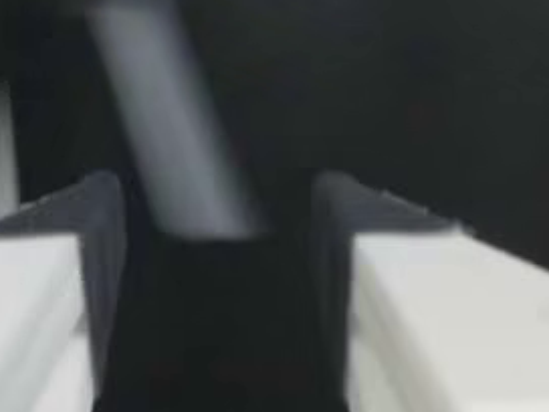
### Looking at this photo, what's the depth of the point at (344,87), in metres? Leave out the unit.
0.383

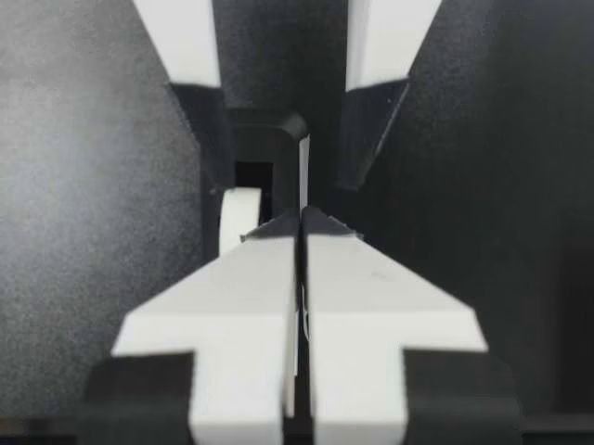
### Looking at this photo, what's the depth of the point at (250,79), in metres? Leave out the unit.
0.362

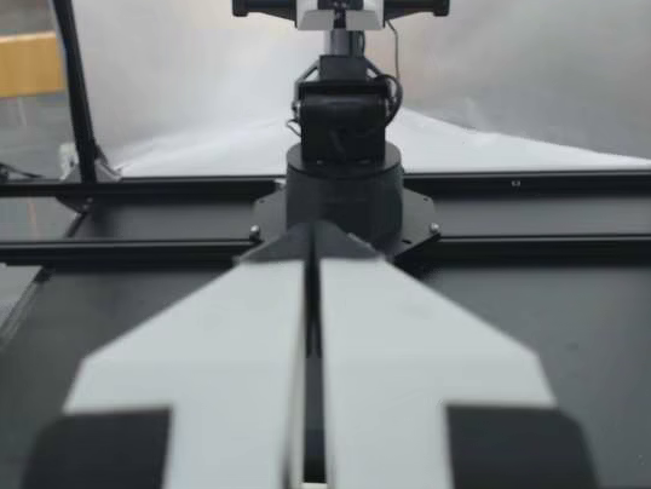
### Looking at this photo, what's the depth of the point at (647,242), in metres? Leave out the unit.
0.753

